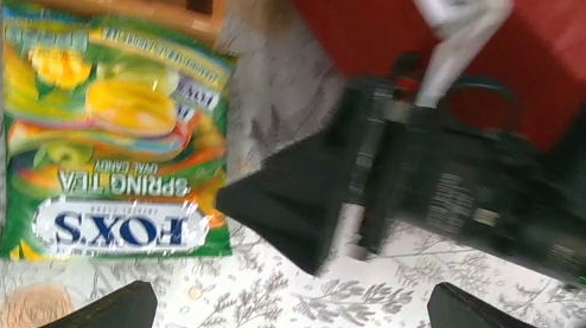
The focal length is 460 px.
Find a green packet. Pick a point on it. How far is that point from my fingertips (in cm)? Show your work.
Where the fingertips would meet: pixel (289, 291), depth: about 14.9 cm
Green packet: pixel (115, 102), depth: about 27.3 cm
Forward = object depth - fingertip depth = 27.3 - 14.9 = 12.4 cm
Right of the fingertips: about -10.7 cm
Down from the fingertips: about -9.7 cm
Total distance = sqrt(forward^2 + right^2 + down^2) = sqrt(12.4^2 + (-10.7)^2 + (-9.7)^2) = 19.0 cm
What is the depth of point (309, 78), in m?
0.356
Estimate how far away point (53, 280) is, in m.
0.286
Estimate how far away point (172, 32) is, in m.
0.279
